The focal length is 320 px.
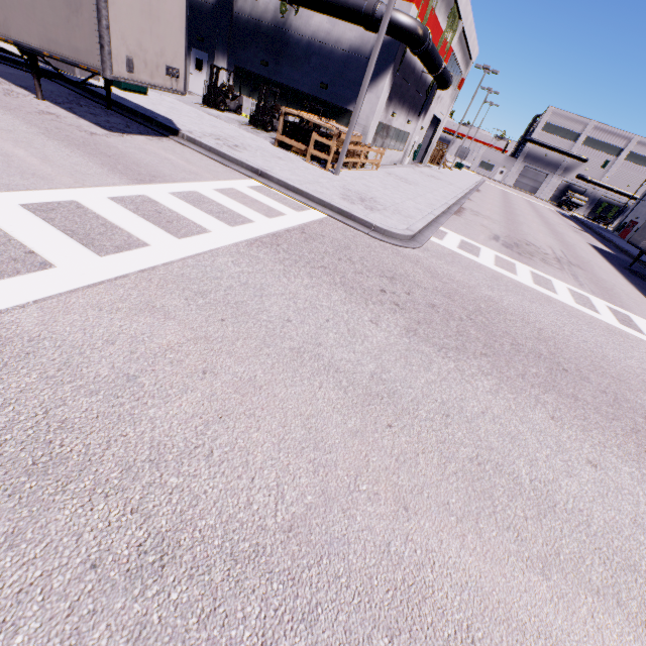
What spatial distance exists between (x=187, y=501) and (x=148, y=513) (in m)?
0.26

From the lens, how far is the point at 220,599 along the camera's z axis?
2.11 m

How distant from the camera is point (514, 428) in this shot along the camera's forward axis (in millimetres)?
4469

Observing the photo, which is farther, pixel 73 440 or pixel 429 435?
pixel 429 435

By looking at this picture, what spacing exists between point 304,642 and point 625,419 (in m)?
6.47

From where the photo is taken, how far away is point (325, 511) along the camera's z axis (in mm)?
2771

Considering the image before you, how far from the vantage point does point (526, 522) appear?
332cm

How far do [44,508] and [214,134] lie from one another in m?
14.1

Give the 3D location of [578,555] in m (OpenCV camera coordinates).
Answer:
(2.53, 2.30, 3.20)

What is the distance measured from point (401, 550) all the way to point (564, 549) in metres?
1.84

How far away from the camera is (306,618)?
217 cm

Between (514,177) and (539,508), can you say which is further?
(514,177)

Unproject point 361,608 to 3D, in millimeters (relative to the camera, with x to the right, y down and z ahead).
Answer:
(278, 2038, 2309)

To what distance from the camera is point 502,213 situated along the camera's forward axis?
25.0 metres

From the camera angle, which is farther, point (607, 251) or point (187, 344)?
point (607, 251)

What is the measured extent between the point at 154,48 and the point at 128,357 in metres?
10.1

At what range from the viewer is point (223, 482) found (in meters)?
2.69

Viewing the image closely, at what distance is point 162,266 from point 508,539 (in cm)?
545

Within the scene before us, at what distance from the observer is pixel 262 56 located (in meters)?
20.2

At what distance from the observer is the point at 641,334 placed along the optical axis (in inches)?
401

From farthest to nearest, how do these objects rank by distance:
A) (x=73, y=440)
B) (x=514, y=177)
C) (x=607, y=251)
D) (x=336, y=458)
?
(x=514, y=177) → (x=607, y=251) → (x=336, y=458) → (x=73, y=440)

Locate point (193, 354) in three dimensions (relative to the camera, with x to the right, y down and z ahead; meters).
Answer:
(-1.49, 0.37, 3.71)

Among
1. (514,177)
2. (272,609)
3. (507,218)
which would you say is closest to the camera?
(272,609)
